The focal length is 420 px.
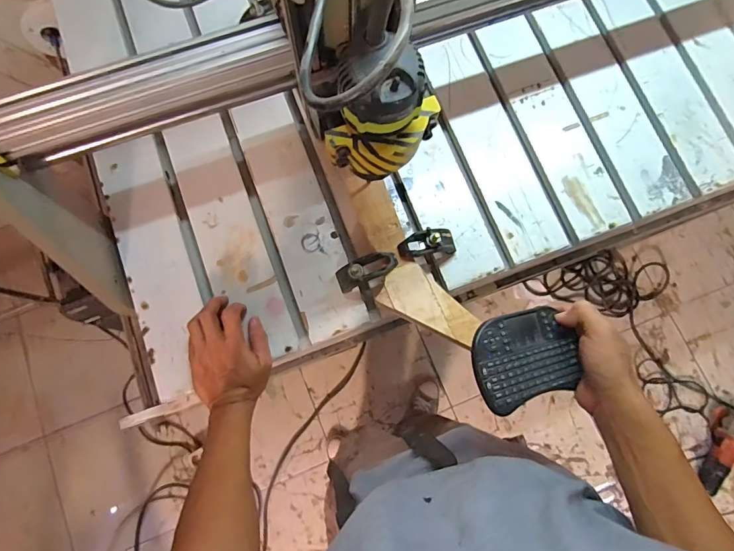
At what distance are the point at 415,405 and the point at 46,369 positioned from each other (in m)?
1.132

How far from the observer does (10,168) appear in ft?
1.412

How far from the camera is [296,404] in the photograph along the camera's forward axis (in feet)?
4.318

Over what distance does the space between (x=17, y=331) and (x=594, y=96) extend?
1619 mm

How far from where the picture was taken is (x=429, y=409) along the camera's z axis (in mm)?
1281

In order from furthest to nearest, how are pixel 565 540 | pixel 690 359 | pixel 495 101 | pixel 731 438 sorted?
pixel 690 359 > pixel 731 438 > pixel 495 101 > pixel 565 540

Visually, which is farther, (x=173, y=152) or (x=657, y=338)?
(x=657, y=338)

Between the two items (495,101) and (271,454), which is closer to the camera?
(495,101)

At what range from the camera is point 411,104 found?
0.360m

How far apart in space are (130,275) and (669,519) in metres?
0.672

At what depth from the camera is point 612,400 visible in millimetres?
419

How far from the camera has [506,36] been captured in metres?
0.679

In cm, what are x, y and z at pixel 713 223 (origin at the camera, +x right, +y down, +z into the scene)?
(116.9, -17.5, 142.4)

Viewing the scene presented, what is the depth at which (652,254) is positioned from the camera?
4.628 feet

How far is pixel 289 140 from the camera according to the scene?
63.3cm

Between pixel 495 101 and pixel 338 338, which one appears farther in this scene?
pixel 495 101

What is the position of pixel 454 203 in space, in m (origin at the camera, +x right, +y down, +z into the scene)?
(0.129, -0.105, 0.618)

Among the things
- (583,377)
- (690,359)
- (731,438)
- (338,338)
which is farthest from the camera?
(690,359)

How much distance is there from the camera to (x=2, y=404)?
127.0 centimetres

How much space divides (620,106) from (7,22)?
1148mm

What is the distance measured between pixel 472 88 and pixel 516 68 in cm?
8.2

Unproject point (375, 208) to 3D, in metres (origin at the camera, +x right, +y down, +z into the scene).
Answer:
(0.012, -0.094, 0.588)

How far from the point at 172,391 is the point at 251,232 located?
23.9 centimetres
